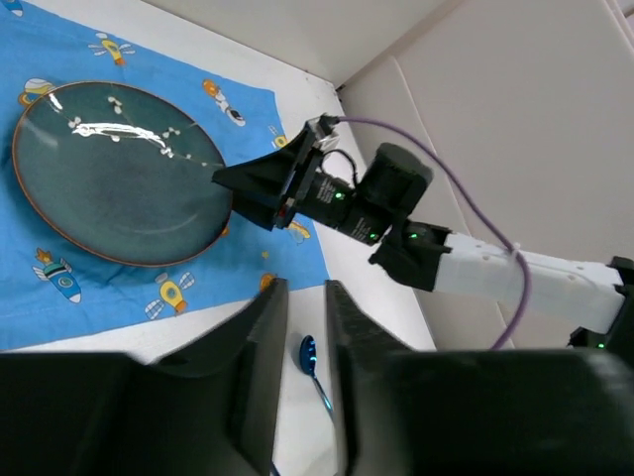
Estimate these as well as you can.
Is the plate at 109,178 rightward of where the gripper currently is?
no
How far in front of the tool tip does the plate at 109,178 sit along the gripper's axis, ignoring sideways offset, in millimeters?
Along where the gripper points, the separation between its tips and the plate at 109,178 is 224 mm.
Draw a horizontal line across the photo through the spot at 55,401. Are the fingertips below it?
No.
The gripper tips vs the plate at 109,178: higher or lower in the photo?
The gripper tips are lower in the photo.
